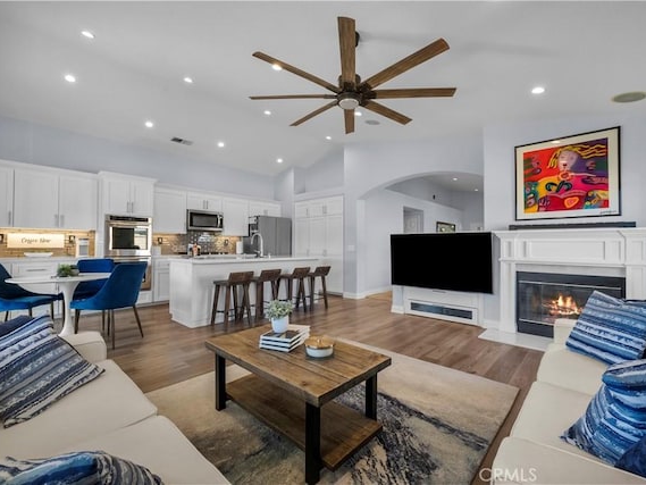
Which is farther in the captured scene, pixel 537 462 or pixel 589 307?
pixel 589 307

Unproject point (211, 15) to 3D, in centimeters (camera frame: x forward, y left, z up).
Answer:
(291, 105, 213)

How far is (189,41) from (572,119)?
182 inches

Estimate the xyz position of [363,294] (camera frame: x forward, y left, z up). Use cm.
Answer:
(692, -91, -116)

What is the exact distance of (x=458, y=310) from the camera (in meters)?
4.76

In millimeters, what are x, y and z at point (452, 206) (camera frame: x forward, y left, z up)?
(11190, -4663, 1316)

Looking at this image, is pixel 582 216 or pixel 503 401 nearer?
pixel 503 401

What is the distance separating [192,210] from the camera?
262 inches

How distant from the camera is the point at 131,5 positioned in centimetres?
292

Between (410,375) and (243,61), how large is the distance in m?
3.81

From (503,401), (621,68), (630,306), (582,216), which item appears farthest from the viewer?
(582,216)

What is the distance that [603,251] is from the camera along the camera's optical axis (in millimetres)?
3505

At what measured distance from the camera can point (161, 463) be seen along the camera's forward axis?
3.39 ft

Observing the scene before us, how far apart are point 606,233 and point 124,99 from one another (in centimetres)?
686

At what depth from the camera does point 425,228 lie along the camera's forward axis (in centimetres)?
942

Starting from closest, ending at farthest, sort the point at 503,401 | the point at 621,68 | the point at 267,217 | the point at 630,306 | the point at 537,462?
the point at 537,462, the point at 630,306, the point at 503,401, the point at 621,68, the point at 267,217

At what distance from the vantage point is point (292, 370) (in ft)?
5.66

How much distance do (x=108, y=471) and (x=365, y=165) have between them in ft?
20.6

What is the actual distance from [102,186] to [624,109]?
24.3 feet

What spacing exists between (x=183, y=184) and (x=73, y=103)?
7.88 feet

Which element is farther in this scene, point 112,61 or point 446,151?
point 446,151

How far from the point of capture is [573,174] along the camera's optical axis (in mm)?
3792

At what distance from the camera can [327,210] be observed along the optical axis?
23.8 ft
